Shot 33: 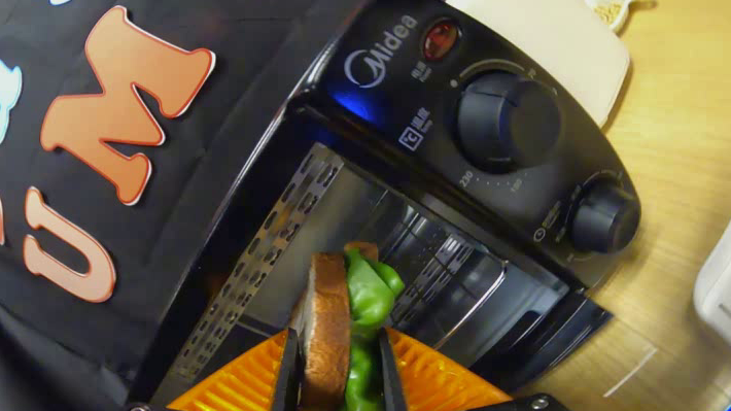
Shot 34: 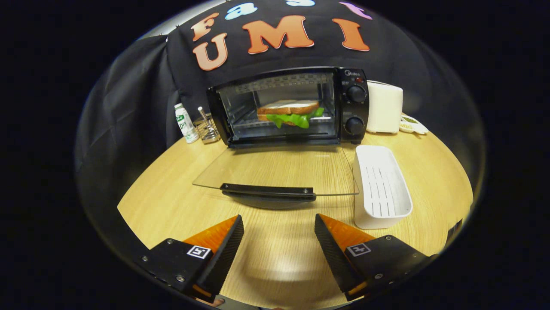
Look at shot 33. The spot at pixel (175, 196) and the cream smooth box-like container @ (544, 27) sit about 23.2in from each other.
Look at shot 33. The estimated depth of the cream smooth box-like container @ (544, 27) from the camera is 6.2in.
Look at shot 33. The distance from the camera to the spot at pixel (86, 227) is 20.3in.
